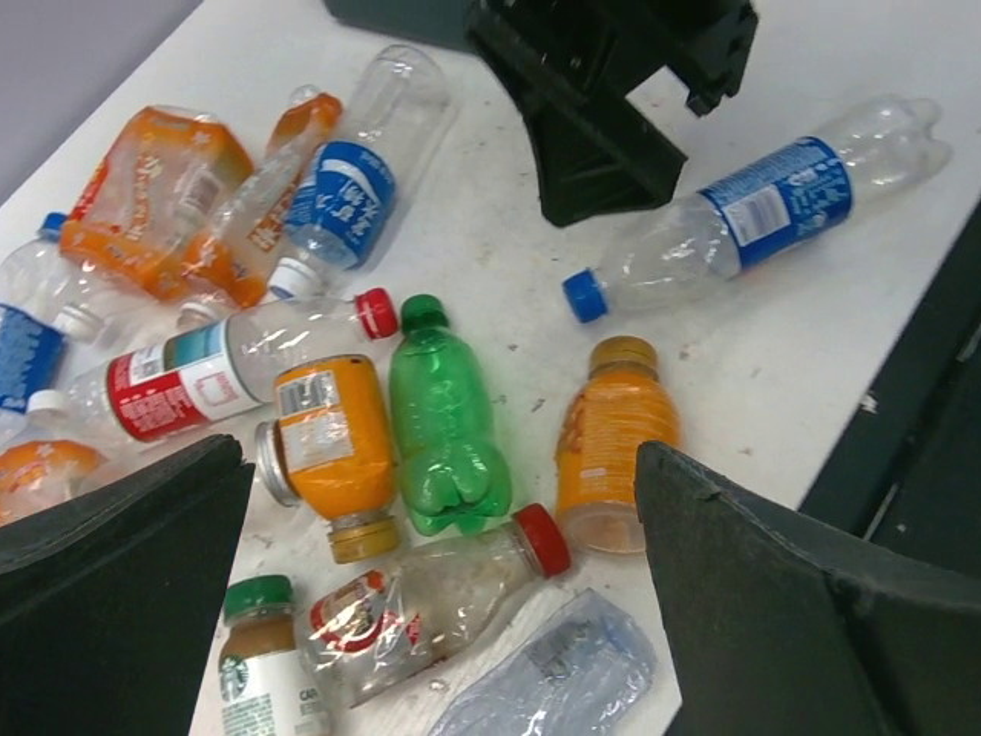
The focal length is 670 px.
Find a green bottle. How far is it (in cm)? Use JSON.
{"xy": [456, 479], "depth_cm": 34.5}
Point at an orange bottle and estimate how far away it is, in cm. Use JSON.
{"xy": [623, 414], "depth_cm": 34.1}
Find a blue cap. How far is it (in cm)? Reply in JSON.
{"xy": [583, 290], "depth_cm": 40.0}
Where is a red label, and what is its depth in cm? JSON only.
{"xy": [154, 407], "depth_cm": 42.6}
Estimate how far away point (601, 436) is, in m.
0.336
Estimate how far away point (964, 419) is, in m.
0.361
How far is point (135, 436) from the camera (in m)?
0.436
